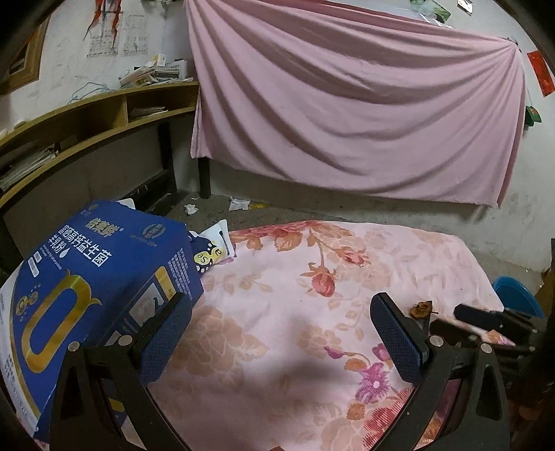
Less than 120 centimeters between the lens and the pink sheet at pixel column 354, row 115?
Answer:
Yes
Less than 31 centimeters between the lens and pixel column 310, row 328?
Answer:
Yes
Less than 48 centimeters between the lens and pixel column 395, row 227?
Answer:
Yes
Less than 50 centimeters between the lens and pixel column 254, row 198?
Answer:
No
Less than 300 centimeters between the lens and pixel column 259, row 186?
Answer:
Yes
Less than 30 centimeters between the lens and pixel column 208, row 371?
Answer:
Yes
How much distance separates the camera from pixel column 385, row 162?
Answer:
That's 86 centimeters.
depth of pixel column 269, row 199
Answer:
122 centimeters, roughly.
